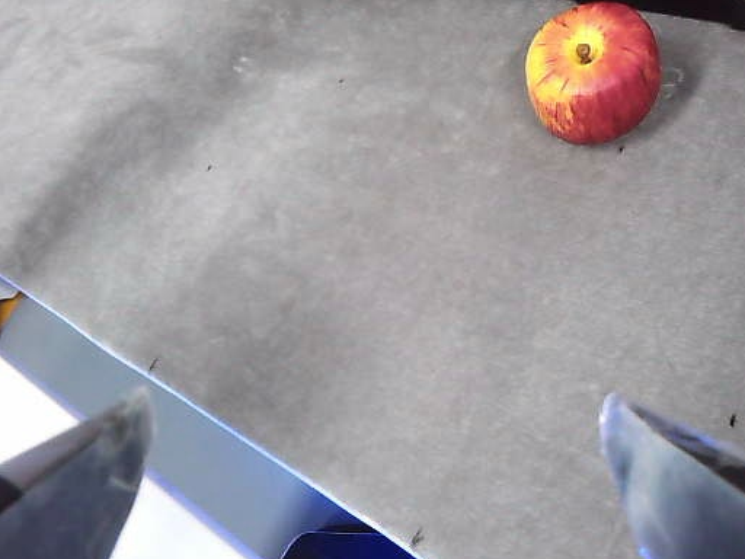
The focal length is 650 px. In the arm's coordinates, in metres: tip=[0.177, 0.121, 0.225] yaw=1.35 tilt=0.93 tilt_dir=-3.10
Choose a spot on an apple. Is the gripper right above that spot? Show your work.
Apple: at (592, 58)
Where the gripper would land: (525, 555)
Offset right in the image ≈ 0.067 m
Offset up in the image ≈ 0.231 m
Image right, in the arm's axes = (cos(yaw), sin(yaw)) = (cos(1.35), sin(1.35)) = (0.219, 0.976)
Image up, in the arm's axes = (-sin(yaw), cos(yaw)) = (-0.976, 0.219)
Move = offset right * image right + offset up * image up = 0.067 * (0.219, 0.976) + 0.231 * (-0.976, 0.219) = (-0.211, 0.116) m
New position = tip + move = (0.177, 0.121) + (-0.211, 0.116) = (-0.034, 0.237) m
Length of the move = sqrt((-0.211)^2 + 0.116^2) = 0.241 m
Lined up (within 0.02 m)? 0.241 >= 0.02, so no
